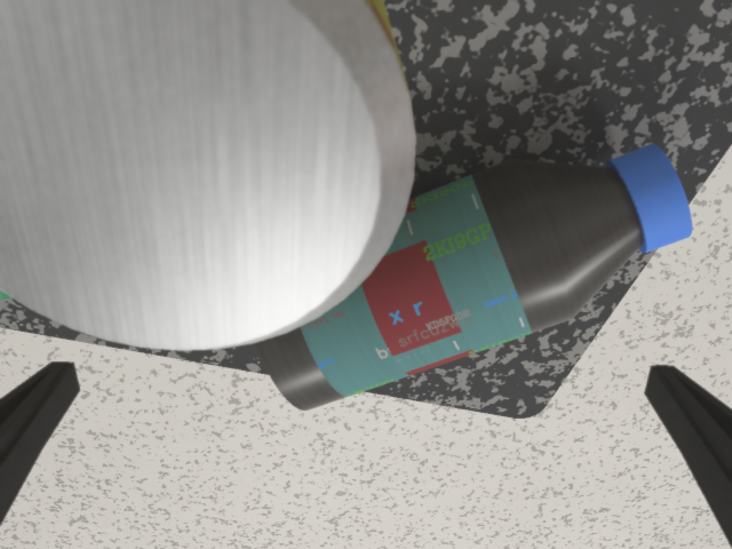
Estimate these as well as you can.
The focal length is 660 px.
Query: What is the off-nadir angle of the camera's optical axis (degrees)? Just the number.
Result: 38
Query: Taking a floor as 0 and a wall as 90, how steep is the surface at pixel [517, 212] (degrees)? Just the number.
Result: 58
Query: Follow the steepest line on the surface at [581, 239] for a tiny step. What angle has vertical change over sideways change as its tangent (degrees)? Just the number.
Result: 38
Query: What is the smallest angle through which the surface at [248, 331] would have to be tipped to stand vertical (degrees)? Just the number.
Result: 90
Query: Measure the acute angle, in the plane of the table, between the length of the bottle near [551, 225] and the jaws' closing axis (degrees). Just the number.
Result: 24
